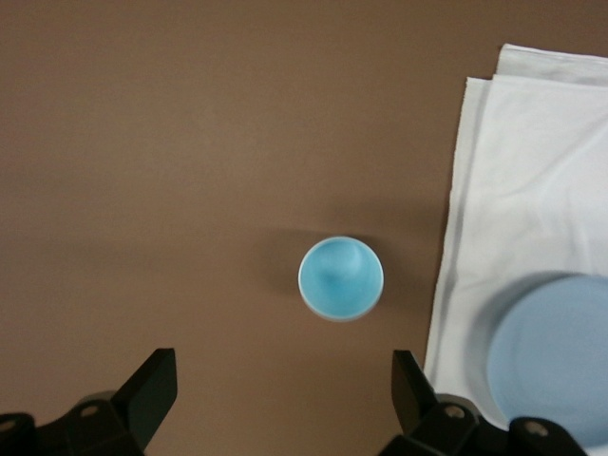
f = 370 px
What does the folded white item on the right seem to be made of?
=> Cloth or fabric
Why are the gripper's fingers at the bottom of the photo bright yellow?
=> They aren't yellow; the gripper's fingers are black.
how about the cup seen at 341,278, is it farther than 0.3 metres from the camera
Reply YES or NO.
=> YES
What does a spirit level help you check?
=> Whether a surface is level or plumb
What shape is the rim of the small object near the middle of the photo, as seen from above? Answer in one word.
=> Round
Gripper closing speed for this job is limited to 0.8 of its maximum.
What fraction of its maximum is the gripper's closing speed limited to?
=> The gripper's closing speed is limited to 0.8 of its maximum.
